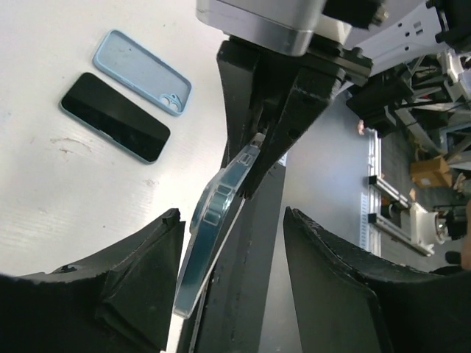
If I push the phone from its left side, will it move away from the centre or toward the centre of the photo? Toward the centre.
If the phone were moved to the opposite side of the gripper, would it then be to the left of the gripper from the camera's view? No.
